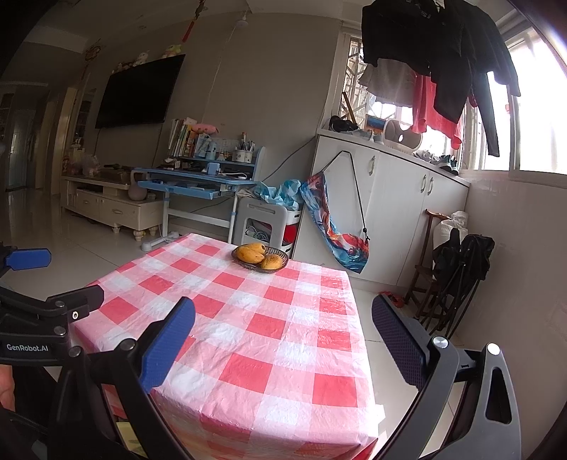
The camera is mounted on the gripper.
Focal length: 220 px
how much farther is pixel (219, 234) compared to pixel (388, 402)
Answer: 1.12 metres
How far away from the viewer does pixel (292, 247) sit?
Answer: 1.48 metres
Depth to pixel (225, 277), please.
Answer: 0.47 metres
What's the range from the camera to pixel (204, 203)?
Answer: 1.69 metres
